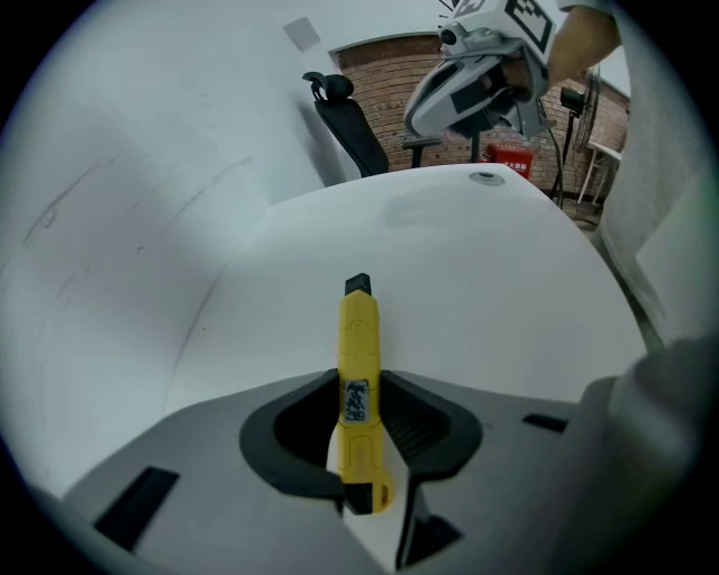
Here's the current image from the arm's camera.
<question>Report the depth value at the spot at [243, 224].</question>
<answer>Its depth is about 13.3 inches.</answer>
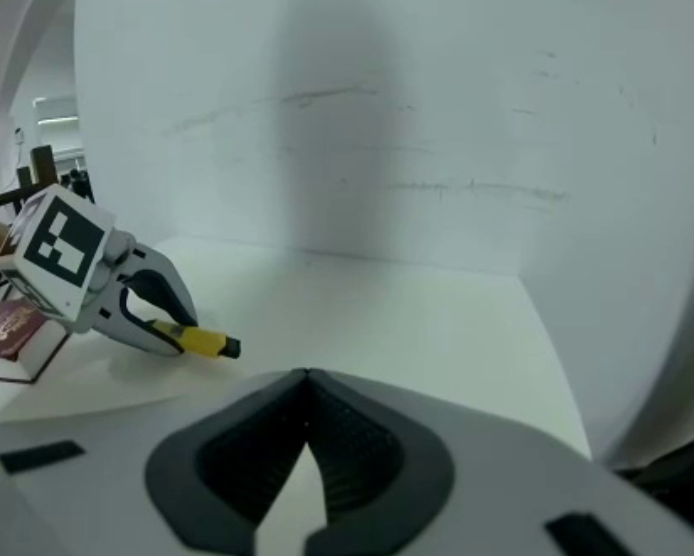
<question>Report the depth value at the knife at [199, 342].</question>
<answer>Its depth is about 9.2 inches.</answer>
